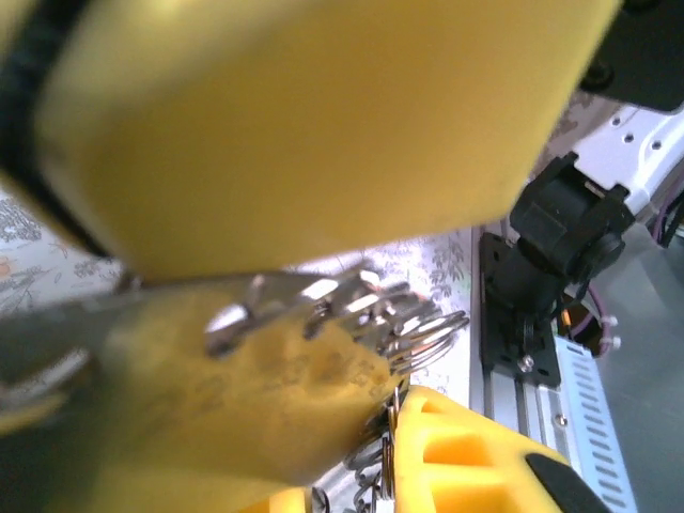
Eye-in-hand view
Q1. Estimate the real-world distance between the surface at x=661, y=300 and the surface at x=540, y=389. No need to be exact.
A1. 27cm.

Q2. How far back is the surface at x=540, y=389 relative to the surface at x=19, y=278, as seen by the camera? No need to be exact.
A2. 5cm.

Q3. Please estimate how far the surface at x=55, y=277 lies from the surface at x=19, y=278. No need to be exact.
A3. 2cm.

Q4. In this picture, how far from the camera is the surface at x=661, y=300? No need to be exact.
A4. 51cm.

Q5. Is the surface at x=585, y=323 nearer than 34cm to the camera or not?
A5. Nope.

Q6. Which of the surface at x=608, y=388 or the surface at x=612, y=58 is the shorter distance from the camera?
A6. The surface at x=612, y=58.

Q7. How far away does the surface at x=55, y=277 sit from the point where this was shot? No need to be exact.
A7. 31cm.

